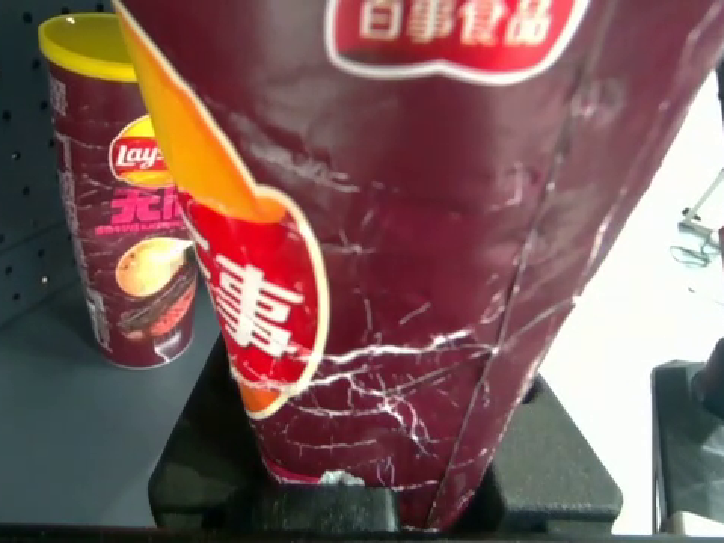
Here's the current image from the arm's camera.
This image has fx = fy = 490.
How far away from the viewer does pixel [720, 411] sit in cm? Roughly 52.3 centimetres.
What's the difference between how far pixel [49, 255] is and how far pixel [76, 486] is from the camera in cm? Roughly 9.2 centimetres.
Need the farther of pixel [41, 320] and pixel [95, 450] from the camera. Pixel [41, 320].
